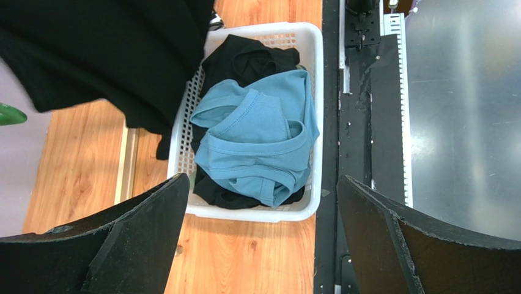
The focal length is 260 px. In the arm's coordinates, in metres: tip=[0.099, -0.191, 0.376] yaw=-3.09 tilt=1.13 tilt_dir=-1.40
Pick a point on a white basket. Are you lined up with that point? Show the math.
White basket: pixel (282, 35)
Going straight down, the gripper lands at: (306, 201)
Gap right in the picture ≈ -0.037 m
Gap up in the picture ≈ 0.304 m
Picture right, in the arm's axes = (cos(yaw), sin(yaw)) = (cos(-3.09), sin(-3.09)) = (-0.999, -0.052)
Picture up, in the arm's axes = (-sin(yaw), cos(yaw)) = (0.052, -0.999)
Move = gap right × picture right + gap up × picture up = -0.037 × (-0.999, -0.052) + 0.304 × (0.052, -0.999) = (0.053, -0.302) m
Goal = tip + move = (0.099, -0.191) + (0.053, -0.302) = (0.152, -0.493) m
Distance to move = √(0.053² + (-0.302)²) = 0.307 m
Lined up (within 0.02 m)? 0.307 ≥ 0.02, so no
